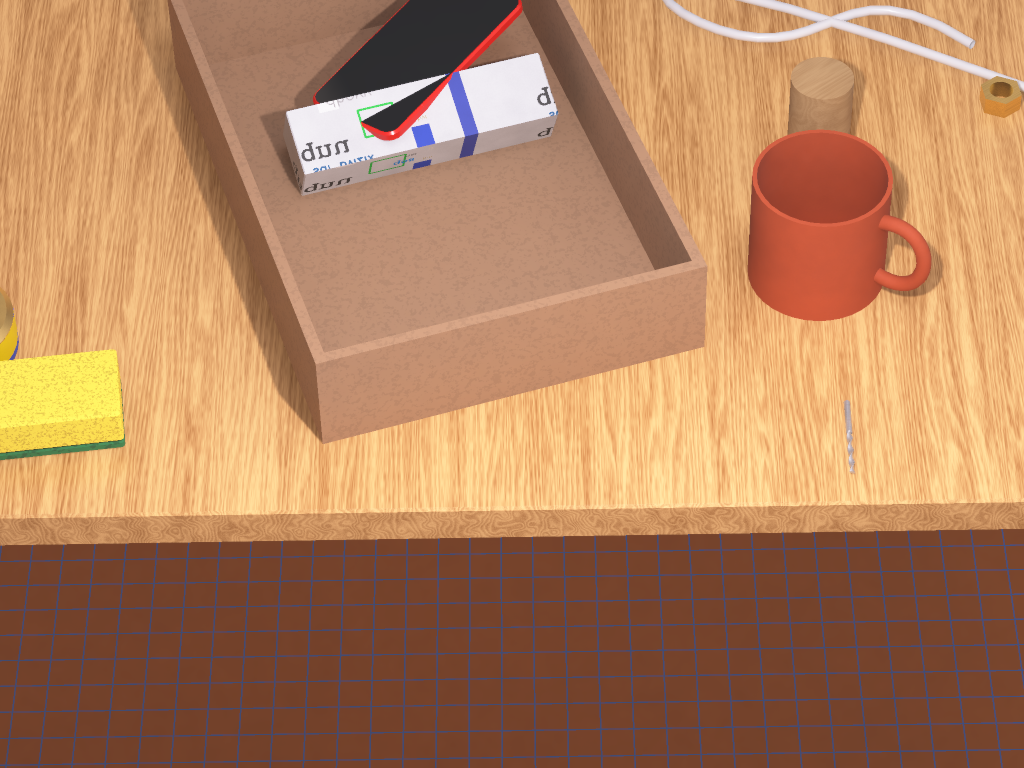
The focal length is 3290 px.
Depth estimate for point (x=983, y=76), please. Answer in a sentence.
From the lens, point (x=983, y=76) is about 2.32 metres away.
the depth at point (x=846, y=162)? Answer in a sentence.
Looking through the camera, point (x=846, y=162) is about 2.17 metres away.
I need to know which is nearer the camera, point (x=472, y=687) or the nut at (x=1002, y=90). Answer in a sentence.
In this photo, of point (x=472, y=687) and the nut at (x=1002, y=90), the one closer to the camera is the nut at (x=1002, y=90).
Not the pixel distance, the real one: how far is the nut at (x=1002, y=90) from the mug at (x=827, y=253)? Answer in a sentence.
The actual distance between the nut at (x=1002, y=90) and the mug at (x=827, y=253) is close to 0.26 metres.
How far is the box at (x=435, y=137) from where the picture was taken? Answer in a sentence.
From the lens, the box at (x=435, y=137) is about 2.23 metres away.
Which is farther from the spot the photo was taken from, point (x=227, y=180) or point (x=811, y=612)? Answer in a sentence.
For point (x=227, y=180) versus point (x=811, y=612), the deeper object is point (x=811, y=612).
